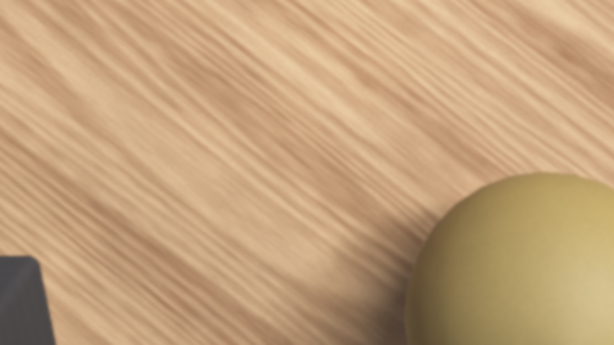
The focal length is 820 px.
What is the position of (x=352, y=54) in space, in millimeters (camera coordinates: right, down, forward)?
(11, -28, 193)

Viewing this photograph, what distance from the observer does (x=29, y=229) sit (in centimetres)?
21.1

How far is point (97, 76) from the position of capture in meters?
0.205

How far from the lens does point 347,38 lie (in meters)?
0.192

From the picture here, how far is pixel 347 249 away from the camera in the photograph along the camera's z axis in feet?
0.646

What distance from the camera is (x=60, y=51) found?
20.6 centimetres

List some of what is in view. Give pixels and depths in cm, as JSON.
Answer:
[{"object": "ball", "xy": [552, 318], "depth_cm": 13.4}]

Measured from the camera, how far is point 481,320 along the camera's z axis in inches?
5.50

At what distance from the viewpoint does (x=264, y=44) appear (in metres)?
0.196

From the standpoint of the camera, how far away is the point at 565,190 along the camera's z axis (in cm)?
14.8
